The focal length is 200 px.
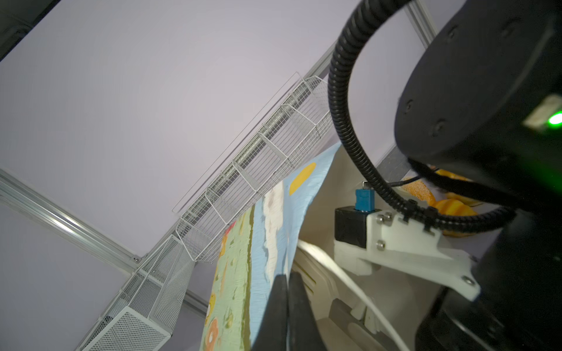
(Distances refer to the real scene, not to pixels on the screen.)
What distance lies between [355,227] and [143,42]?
0.680m

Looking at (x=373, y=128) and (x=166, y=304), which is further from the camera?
(x=373, y=128)

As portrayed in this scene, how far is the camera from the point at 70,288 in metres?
0.549

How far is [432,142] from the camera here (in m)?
0.069

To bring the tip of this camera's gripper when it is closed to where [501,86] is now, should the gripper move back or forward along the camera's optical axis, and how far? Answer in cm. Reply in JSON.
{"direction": "back", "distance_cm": 4.3}

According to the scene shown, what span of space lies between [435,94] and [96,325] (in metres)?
0.658

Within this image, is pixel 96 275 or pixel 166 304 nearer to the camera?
pixel 166 304

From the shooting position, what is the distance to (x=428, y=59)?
82 millimetres

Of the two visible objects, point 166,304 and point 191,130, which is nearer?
point 166,304

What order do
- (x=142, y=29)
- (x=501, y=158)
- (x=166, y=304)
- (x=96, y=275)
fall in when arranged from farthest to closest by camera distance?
(x=96, y=275)
(x=142, y=29)
(x=166, y=304)
(x=501, y=158)

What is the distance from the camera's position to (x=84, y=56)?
1.658 feet

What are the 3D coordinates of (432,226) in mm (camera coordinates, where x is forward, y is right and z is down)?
(131, 98, 33)

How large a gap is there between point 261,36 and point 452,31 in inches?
24.61

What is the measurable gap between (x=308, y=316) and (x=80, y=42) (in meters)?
0.769

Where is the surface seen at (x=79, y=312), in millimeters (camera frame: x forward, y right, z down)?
(555, -578, 368)

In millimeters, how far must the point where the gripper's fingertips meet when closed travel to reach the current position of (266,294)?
15

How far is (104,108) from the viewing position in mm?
531

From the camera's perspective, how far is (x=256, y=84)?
60.6 centimetres

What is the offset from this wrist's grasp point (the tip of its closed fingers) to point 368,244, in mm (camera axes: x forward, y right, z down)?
(50, 62, -2)

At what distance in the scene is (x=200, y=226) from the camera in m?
0.651

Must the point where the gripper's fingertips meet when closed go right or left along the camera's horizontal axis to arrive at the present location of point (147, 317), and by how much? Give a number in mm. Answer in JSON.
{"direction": "left", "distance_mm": 252}

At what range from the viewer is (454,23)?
0.239 ft

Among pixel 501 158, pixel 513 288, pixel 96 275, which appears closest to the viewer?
pixel 501 158

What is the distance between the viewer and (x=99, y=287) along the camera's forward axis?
570mm

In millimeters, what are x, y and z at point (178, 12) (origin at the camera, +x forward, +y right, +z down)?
(534, -287, -407)

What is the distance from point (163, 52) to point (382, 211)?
0.656 meters

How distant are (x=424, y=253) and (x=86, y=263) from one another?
806 mm
